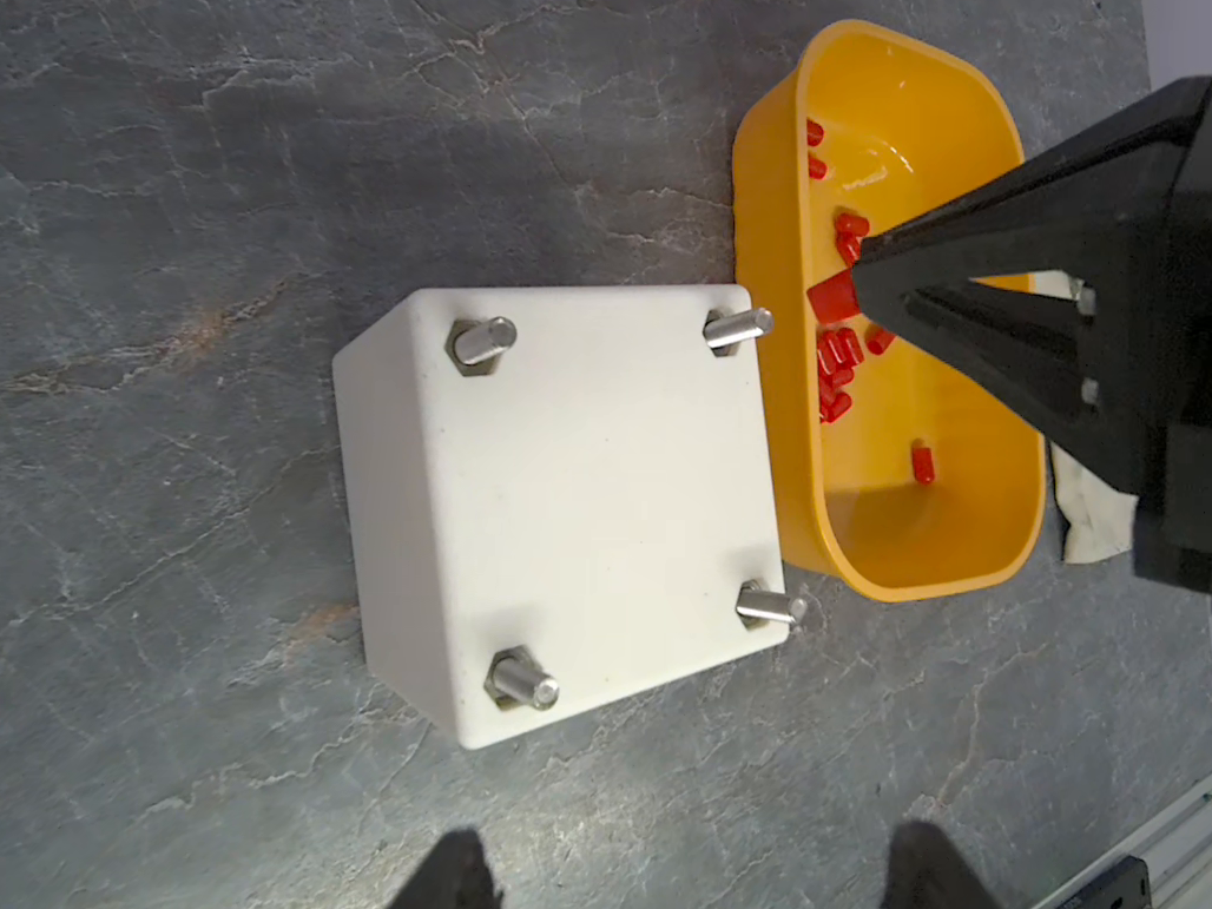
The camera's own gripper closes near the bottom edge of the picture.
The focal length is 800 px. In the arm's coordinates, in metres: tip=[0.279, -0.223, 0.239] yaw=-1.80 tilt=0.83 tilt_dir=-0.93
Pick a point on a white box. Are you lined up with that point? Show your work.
White box: pixel (560, 501)
Where the gripper would land if it went straight down: (308, 657)
Gap right in the picture ≈ 0.039 m
Gap up in the picture ≈ 0.046 m
Picture right, in the arm's axes = (cos(yaw), sin(yaw)) = (cos(-1.80), sin(-1.80)) = (-0.227, -0.974)
Picture up, in the arm's axes = (-sin(yaw), cos(yaw)) = (0.974, -0.227)
Move = gap right × picture right + gap up × picture up = 0.039 × (-0.227, -0.974) + 0.046 × (0.974, -0.227) = (0.036, -0.048) m
New position = tip + move = (0.279, -0.223) + (0.036, -0.048) = (0.315, -0.271) m
Distance to move = √(0.036² + (-0.048)²) = 0.060 m
Lined up (within 0.02 m)? 0.060 ≥ 0.02, so no
